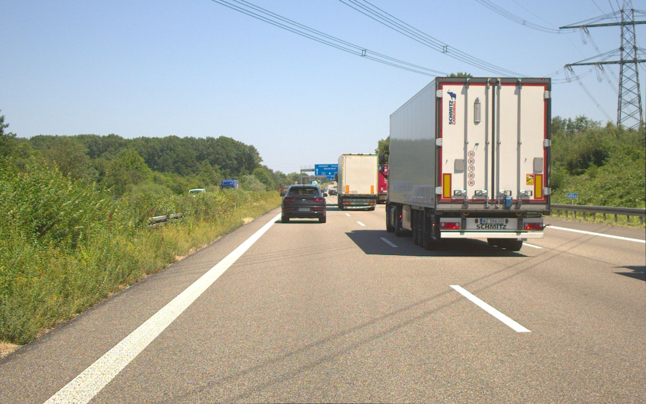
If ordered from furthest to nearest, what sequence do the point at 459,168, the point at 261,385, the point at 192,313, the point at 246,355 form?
the point at 459,168, the point at 192,313, the point at 246,355, the point at 261,385

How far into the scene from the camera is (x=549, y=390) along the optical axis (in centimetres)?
876

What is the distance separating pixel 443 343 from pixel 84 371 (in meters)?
3.65

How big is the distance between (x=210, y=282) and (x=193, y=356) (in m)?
7.76

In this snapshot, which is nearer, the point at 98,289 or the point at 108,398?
the point at 108,398

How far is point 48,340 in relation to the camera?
1137cm

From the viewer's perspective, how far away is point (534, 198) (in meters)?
24.6

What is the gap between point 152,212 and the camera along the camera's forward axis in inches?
1091

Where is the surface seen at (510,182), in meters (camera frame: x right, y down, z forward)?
(4.07, -0.32, 24.73)

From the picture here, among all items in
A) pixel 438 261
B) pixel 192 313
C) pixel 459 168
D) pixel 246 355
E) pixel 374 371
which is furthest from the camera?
pixel 459 168

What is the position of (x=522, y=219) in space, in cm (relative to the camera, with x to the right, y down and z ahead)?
(470, 49, 2692)

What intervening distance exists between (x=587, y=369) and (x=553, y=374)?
41 cm

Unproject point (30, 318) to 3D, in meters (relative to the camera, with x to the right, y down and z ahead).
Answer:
(-2.92, 1.20, 11.55)

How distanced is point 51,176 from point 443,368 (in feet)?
33.6

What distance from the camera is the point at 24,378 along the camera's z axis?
9.14 m

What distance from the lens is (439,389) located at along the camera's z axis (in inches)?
346

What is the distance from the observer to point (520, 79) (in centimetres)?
2474

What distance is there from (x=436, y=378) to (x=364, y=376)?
576mm

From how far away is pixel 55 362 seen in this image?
10128 mm

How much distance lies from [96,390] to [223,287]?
29.3ft

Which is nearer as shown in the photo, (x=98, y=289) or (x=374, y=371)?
(x=374, y=371)

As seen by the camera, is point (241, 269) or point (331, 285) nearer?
point (331, 285)

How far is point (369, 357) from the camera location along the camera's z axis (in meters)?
10.4
